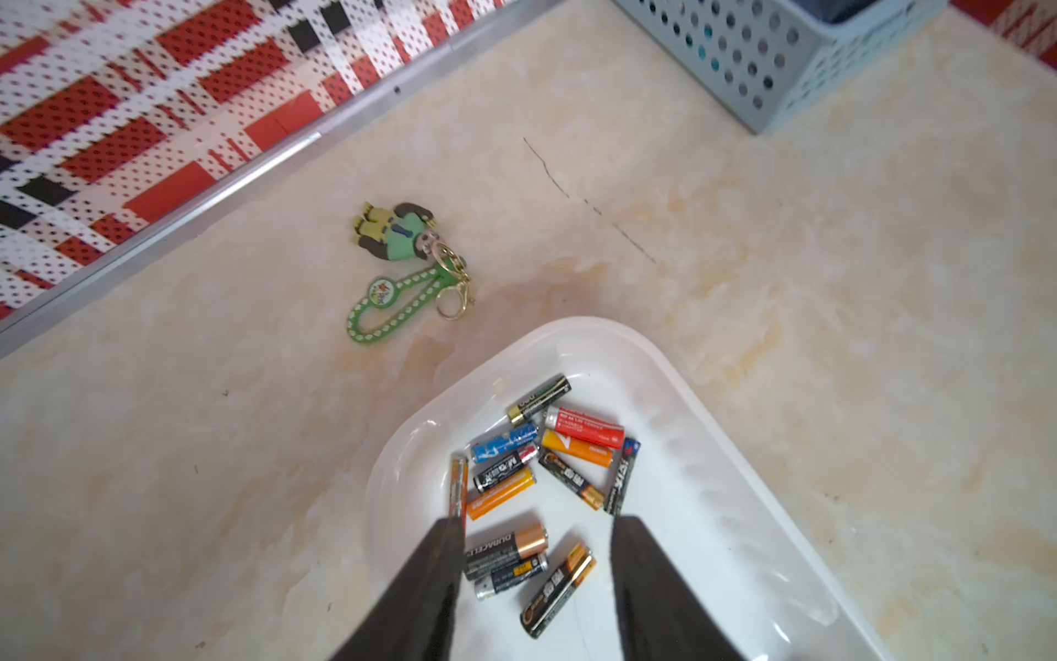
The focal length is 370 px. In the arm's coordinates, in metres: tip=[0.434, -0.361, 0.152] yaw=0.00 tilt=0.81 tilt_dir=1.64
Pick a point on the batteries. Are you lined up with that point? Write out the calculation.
Batteries: pixel (576, 448)
Spot straight below the gripper: (549, 496)
Gap right in the image: about 0.017 m
Gap up in the image: about 0.026 m
Image right, in the arm's axes = (cos(yaw), sin(yaw)) = (cos(0.00), sin(0.00)) = (1.000, 0.000)
Image up, in the arm's axes = (-sin(yaw), cos(yaw)) = (0.000, 1.000)
Move = gap right * image right + gap up * image up = 0.017 * (1.000, 0.000) + 0.026 * (0.000, 1.000) = (0.017, 0.026) m
Goal = tip + move = (0.434, -0.361) + (0.017, 0.026) = (0.451, -0.335) m
Distance to move = sqrt(0.017^2 + 0.026^2) = 0.031 m
Lined up (within 0.02 m)? 0.031 >= 0.02, so no
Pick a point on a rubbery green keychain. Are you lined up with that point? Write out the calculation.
Rubbery green keychain: pixel (404, 236)
Spot straight below the gripper: (549, 496)
Gap right in the image: about -0.100 m
Gap up in the image: about 0.162 m
Image right, in the arm's axes = (cos(yaw), sin(yaw)) = (cos(0.00), sin(0.00)) = (1.000, 0.000)
Image up, in the arm's axes = (-sin(yaw), cos(yaw)) = (0.000, 1.000)
Move = gap right * image right + gap up * image up = -0.100 * (1.000, 0.000) + 0.162 * (0.000, 1.000) = (-0.100, 0.162) m
Goal = tip + move = (0.434, -0.361) + (-0.100, 0.162) = (0.334, -0.199) m
Distance to move = sqrt((-0.100)^2 + 0.162^2) = 0.190 m
Lined up (within 0.02 m)? 0.190 >= 0.02, so no
